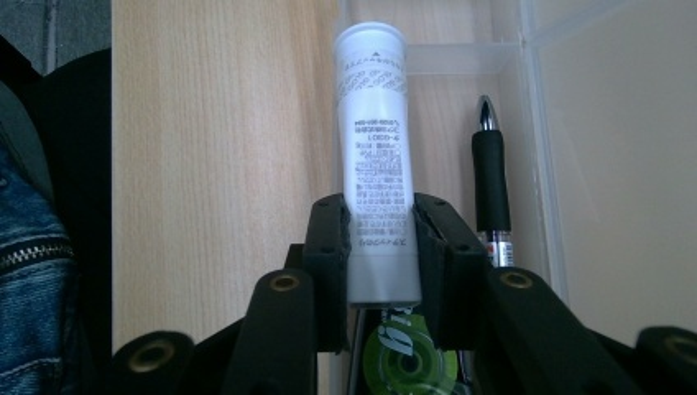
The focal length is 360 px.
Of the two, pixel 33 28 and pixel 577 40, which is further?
pixel 33 28

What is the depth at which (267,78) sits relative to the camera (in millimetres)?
156

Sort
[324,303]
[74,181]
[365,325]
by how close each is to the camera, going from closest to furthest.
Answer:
[324,303], [365,325], [74,181]

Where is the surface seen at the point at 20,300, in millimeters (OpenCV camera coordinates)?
(-150, 47, 163)

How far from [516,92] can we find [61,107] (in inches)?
11.30

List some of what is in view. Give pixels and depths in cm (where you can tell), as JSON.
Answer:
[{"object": "green round label", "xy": [410, 353], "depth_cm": 11.6}, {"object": "clear plastic box", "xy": [528, 50]}, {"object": "grey-white tube", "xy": [375, 157]}, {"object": "black-gripped pen", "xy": [492, 185], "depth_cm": 13.3}]

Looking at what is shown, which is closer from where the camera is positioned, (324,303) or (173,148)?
(324,303)

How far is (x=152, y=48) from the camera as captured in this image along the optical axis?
0.529 ft

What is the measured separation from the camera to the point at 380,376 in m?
0.115

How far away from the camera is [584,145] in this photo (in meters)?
0.144

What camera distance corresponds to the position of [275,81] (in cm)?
15.5

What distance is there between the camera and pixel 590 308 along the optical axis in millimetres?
131

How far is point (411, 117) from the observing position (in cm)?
14.9

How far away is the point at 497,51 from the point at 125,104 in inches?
6.41

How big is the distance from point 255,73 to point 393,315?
0.115m

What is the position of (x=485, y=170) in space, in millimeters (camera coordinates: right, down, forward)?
(52, -10, 134)

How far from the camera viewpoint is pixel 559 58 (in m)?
0.153

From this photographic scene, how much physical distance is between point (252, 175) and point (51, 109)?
20.0 cm
